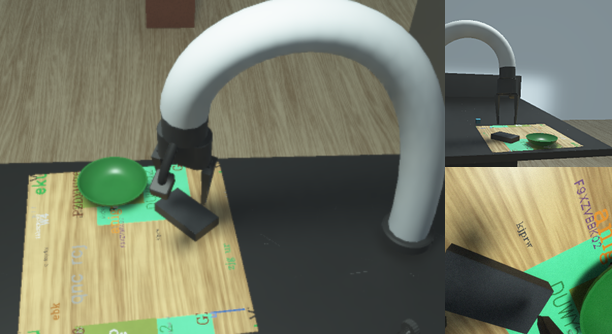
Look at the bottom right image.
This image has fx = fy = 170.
Estimate the real-world distance between pixel <521, 168> and the box at <488, 290>. (in centimeters)

From pixel <521, 168> to the box at <488, 290> it is 10.4cm.

Is pixel <521, 168> farther from the camera than pixel <508, 261>, or is it the other way around?

Measured from the camera, the farther of pixel <521, 168> and pixel <508, 261> is pixel <508, 261>.

From pixel <450, 167>, how far is pixel <574, 234>, in centimeters?

In the real scene, pixel <450, 167> and pixel <574, 234> are separated by 11.9cm, point to point.

Depth to the box at <488, 290>, please. (in centimeters)

The depth at the box at <488, 290> is 14.9cm.

What is the true 3D distance from pixel <508, 261> to pixel <539, 244>, in centimeters?

Measured point to point, pixel <508, 261> and pixel <539, 244> are 3.4cm apart.

Which is more close to camera, pixel <450, 167> or pixel <539, 244>?

In the depth comparison of pixel <450, 167> and pixel <539, 244>, the closer one is pixel <450, 167>.

Depth reading at pixel <574, 234>, in centimeters?

Relative to the camera, pixel <574, 234> sits at a depth of 16.9cm.

Let me know the depth of pixel <604, 274>. (in centimeters)

The distance between the camera and pixel <604, 274> comes out to 15.6cm.

